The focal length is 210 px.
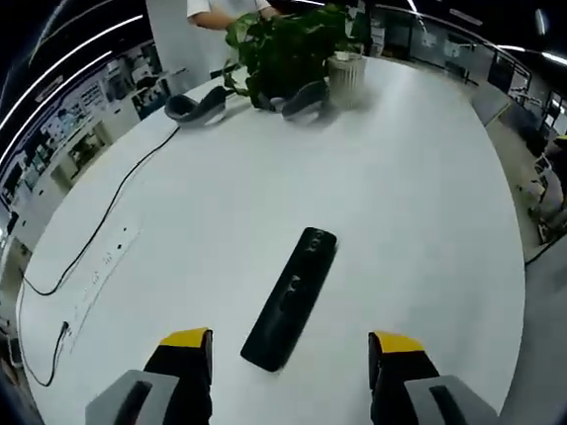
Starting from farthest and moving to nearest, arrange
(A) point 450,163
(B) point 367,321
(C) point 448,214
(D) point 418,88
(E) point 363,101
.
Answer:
(D) point 418,88 → (E) point 363,101 → (A) point 450,163 → (C) point 448,214 → (B) point 367,321

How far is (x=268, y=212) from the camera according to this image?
25.9cm

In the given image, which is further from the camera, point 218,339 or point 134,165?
point 134,165

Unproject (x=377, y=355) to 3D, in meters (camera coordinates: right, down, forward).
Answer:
(0.042, 0.064, 0.071)

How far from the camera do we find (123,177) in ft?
1.264

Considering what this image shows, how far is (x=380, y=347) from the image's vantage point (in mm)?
76

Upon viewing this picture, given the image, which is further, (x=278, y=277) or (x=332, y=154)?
(x=332, y=154)

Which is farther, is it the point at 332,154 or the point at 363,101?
the point at 363,101

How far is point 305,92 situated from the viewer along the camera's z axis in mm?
341

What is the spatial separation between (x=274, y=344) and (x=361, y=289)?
0.099m

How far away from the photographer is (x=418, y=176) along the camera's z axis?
27.2 cm

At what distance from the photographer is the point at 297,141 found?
351mm

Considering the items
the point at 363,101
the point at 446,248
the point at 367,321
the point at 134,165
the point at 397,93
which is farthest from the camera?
the point at 397,93

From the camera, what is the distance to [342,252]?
0.214 metres

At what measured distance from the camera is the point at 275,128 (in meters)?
0.389

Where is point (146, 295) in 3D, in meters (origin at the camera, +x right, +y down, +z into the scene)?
(-0.172, 0.098, 0.205)

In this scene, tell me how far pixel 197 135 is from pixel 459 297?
54.2 centimetres

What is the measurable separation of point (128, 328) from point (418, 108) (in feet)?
2.473

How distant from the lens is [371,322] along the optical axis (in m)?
0.163

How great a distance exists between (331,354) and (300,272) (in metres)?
0.085

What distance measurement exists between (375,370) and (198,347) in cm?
8.2

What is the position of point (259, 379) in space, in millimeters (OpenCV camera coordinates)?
(-24, 148, 143)

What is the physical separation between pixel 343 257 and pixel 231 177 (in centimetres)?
20.3
